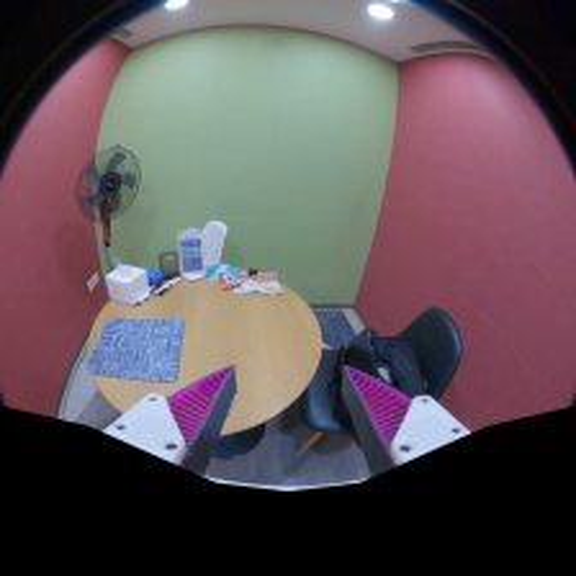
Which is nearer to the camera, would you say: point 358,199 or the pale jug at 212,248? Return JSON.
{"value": "pale jug at 212,248"}

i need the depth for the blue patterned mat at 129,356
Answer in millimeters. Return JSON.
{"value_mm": 484}

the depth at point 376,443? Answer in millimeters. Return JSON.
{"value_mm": 73}

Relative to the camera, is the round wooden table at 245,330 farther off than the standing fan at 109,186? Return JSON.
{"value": false}

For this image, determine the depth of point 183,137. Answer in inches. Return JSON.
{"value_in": 46}

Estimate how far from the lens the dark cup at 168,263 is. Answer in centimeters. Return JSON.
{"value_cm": 84}

